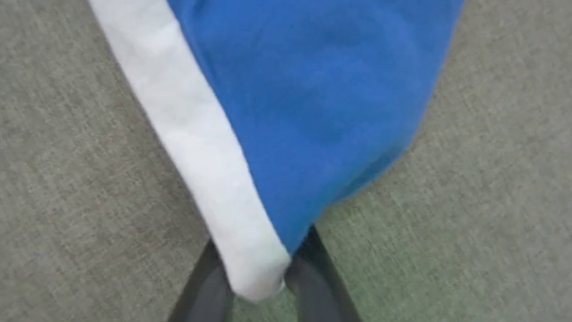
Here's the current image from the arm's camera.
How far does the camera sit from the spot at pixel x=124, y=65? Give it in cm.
Depth: 8.1 centimeters.
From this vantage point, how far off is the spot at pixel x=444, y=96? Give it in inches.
About 4.4 inches.
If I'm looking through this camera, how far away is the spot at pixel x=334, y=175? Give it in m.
Roughly 0.085 meters.
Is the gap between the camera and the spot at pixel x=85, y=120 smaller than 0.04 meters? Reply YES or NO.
NO.
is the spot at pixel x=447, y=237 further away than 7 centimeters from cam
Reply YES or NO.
YES.
